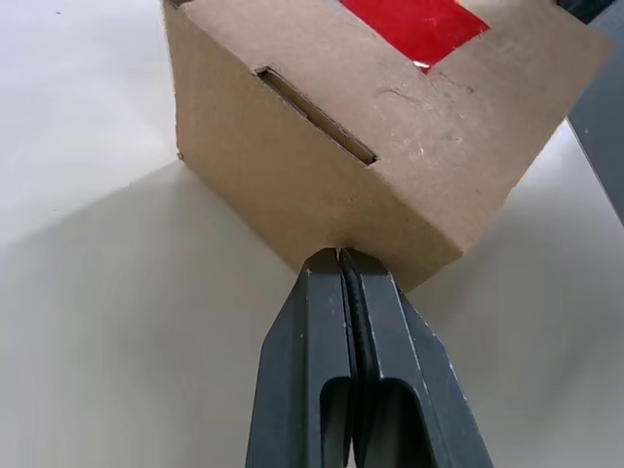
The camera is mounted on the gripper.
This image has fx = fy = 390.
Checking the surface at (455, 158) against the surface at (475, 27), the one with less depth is the surface at (455, 158).
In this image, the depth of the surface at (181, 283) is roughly 4.1 in.
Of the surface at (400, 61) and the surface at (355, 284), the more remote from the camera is the surface at (400, 61).
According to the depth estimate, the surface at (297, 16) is 3.7 in from the camera.
